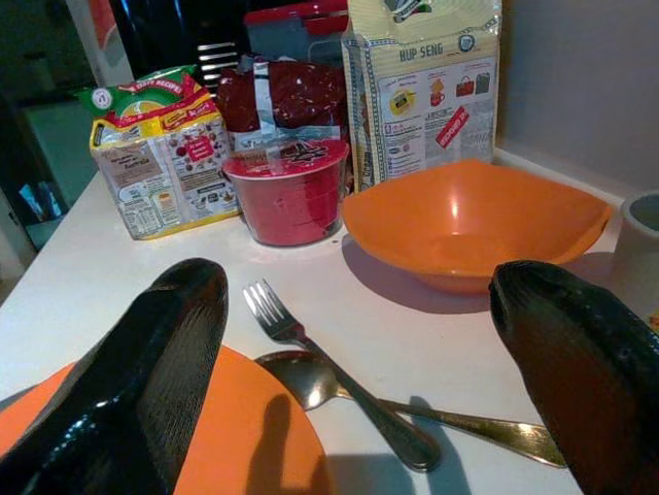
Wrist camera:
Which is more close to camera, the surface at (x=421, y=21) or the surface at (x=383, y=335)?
the surface at (x=383, y=335)
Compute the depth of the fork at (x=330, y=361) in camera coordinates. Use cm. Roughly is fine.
28 cm
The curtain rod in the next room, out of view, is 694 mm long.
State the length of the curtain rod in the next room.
The curtain rod is 694 mm long.
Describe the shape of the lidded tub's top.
The top of the tub is round.
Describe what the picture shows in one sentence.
Two black gripper fingers reach over a white surface holding a crossed fork and spoon, orange dishware, a red tub and several food packages.
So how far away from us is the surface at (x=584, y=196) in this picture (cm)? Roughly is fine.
32 cm
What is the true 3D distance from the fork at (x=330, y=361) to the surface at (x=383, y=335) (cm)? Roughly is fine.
5 cm
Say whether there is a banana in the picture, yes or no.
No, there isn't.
